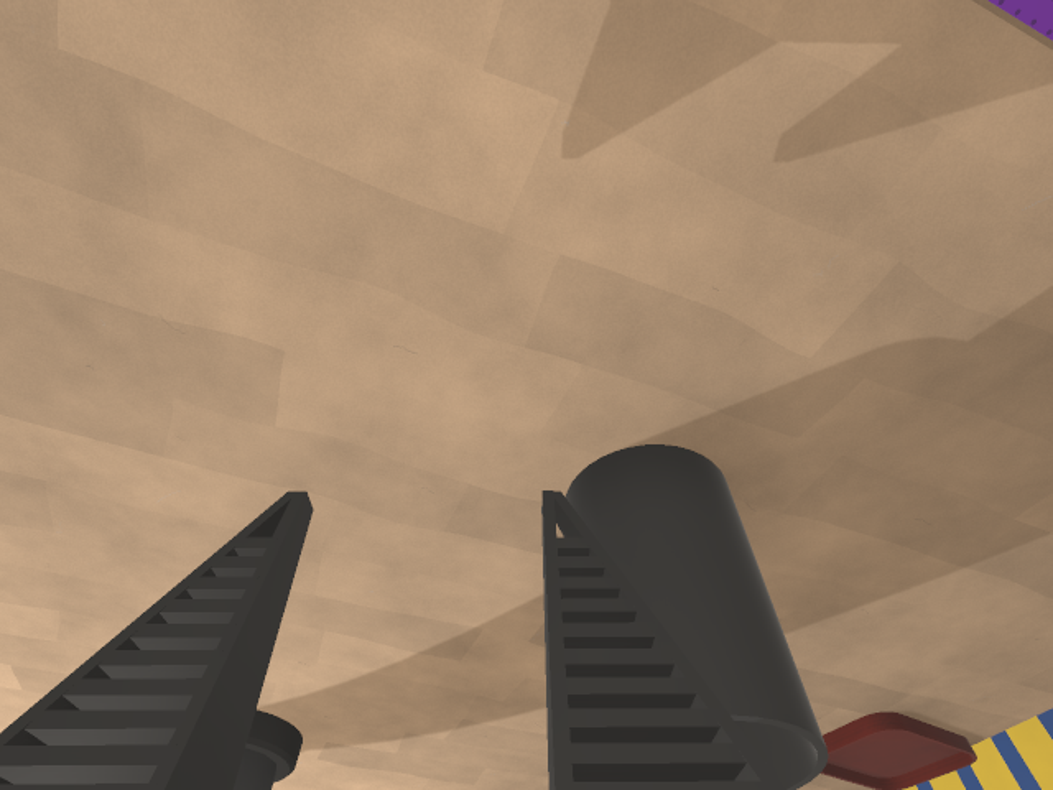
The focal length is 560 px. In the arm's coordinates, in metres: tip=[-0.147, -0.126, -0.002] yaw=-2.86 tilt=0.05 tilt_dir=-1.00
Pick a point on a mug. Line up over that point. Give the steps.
Mug: at (705, 591)
Spot straight below the gripper: (464, 305)
Error right in the image ≈ 0.082 m
Error up in the image ≈ -0.066 m
Image right, in the arm's axes = (cos(yaw), sin(yaw)) = (cos(-2.86), sin(-2.86)) = (-0.961, -0.278)
Image up, in the arm's axes = (-sin(yaw), cos(yaw)) = (0.278, -0.961)
Move = error right × image right + error up × image up = 0.082 × (-0.961, -0.278) + (-0.066) × (0.278, -0.961) = (-0.097, 0.041) m
New position = tip + move = (-0.147, -0.126) + (-0.097, 0.041) = (-0.244, -0.085) m
Length of the move = √((-0.097)² + 0.041²) = 0.105 m
Lined up before moving (within 0.02 m)? 0.105 ≥ 0.02, so no
